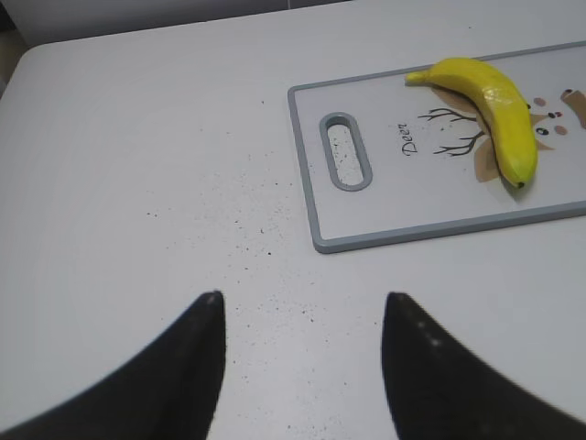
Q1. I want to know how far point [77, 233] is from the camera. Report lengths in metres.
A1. 0.44

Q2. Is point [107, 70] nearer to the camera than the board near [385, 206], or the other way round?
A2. board near [385, 206]

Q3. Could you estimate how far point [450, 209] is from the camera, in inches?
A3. 16

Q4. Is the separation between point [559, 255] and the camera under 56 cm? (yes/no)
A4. Yes.

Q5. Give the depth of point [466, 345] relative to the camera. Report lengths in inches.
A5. 13

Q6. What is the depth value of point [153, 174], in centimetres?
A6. 48

